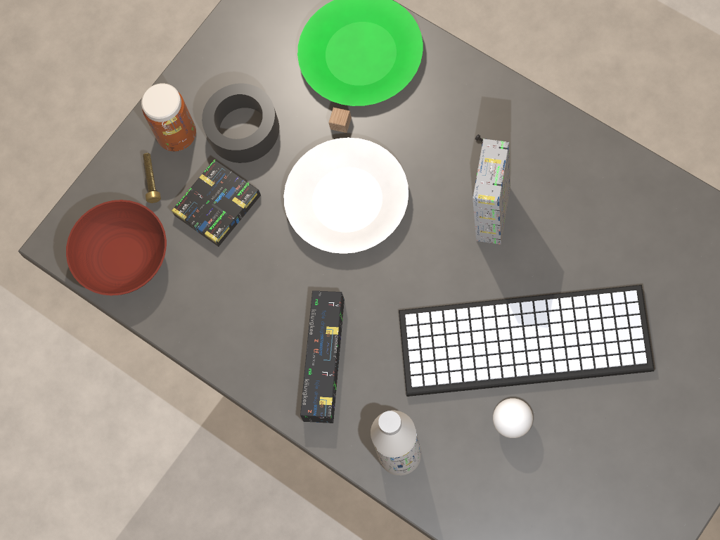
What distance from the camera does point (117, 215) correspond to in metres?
2.46

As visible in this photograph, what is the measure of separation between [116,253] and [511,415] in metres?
0.66

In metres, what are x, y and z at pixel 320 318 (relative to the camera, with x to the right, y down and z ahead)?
(-0.058, 0.071, 2.357)

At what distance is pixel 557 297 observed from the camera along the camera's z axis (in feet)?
7.73

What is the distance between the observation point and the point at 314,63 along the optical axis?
2530 mm

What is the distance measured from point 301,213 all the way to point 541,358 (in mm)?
426

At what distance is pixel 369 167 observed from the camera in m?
2.46

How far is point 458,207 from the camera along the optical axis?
95.84 inches

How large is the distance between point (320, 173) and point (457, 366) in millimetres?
378

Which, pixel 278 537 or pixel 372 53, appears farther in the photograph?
pixel 278 537

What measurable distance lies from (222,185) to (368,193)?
0.732ft

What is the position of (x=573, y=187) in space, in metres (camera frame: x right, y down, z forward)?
(0.322, -0.125, 2.428)

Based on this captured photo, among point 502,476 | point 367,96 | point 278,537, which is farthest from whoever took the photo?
point 278,537

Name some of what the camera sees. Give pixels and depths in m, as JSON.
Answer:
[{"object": "box", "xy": [322, 357], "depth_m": 2.336}]

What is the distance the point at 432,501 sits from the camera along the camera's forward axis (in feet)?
7.50

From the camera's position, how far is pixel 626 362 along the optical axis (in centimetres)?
230.9

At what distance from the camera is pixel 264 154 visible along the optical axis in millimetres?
2494

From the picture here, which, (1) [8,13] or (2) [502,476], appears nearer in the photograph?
(2) [502,476]
